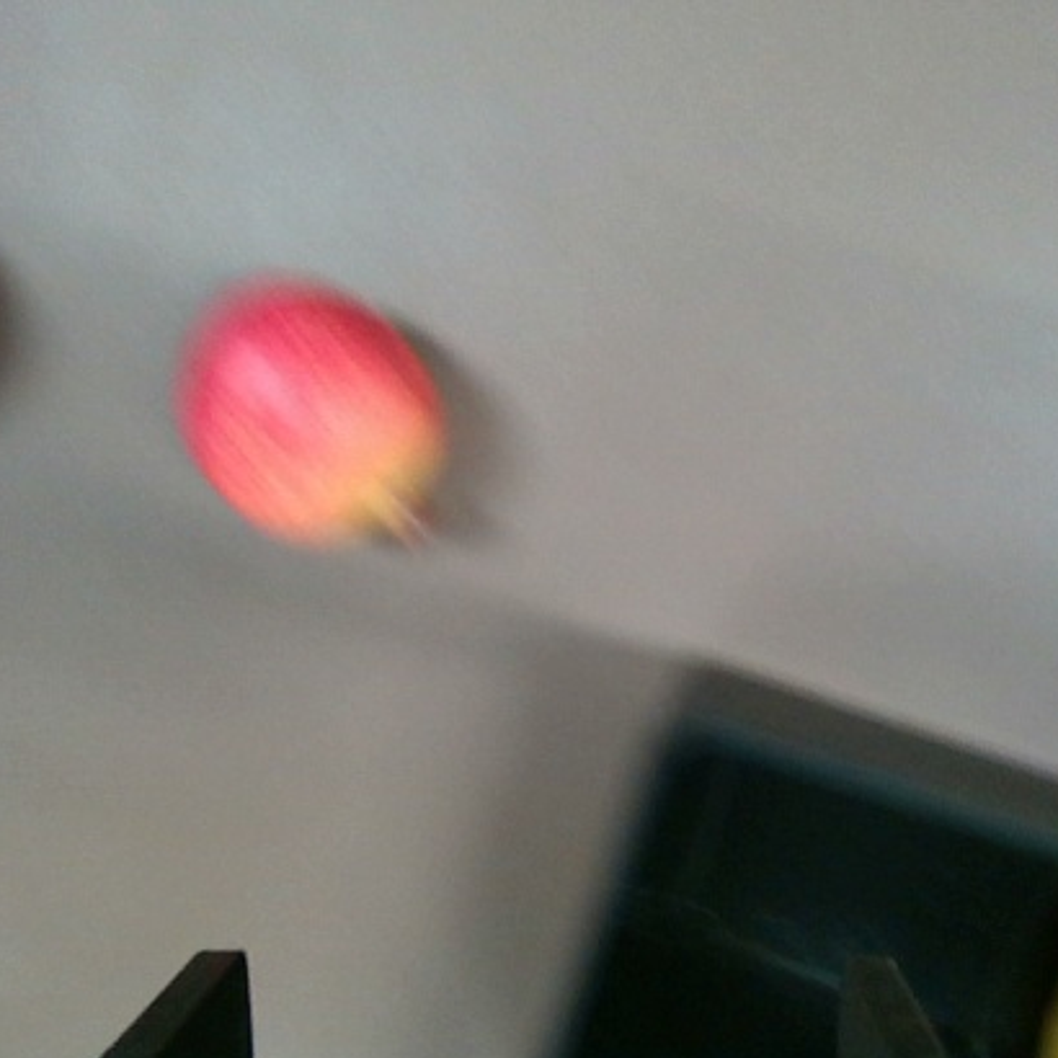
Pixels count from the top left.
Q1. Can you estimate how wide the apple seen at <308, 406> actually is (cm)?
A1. 7.8 cm

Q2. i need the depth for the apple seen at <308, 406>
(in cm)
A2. 29.0 cm

